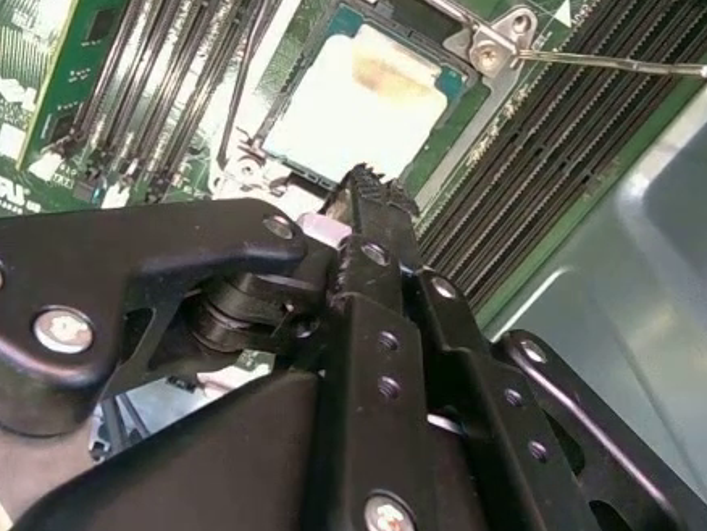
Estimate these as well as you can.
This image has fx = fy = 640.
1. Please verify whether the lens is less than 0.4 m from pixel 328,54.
Yes
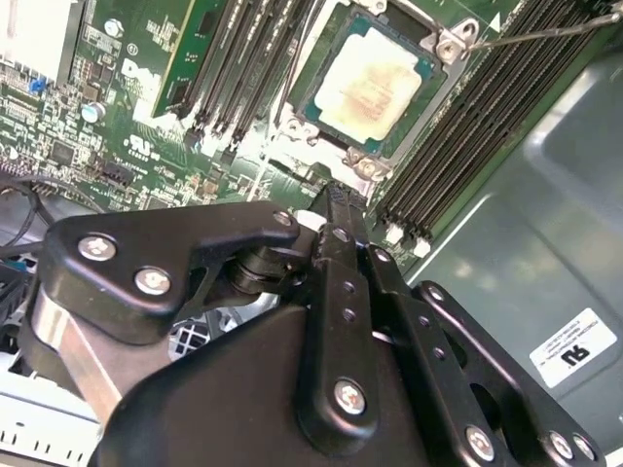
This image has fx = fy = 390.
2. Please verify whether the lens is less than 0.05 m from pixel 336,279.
No
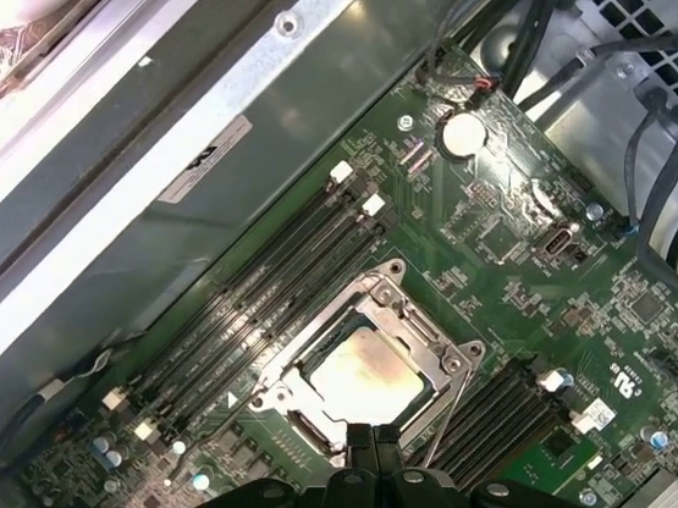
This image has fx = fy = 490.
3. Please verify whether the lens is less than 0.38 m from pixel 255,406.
Yes
